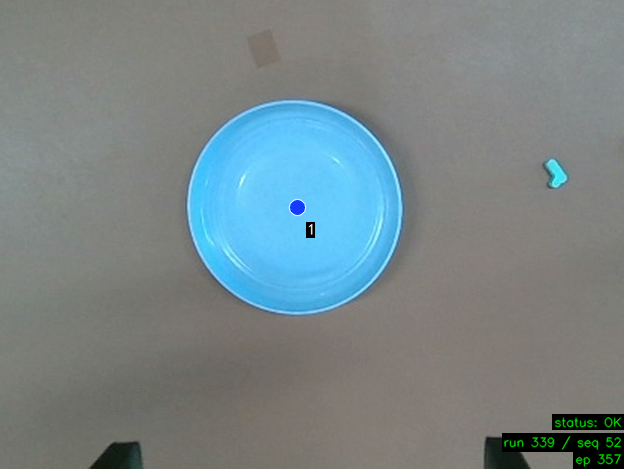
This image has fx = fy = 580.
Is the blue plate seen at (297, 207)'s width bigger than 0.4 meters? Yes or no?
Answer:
No.
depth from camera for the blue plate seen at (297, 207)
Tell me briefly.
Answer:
The blue plate seen at (297, 207) sits 0.553 meters from the camera.
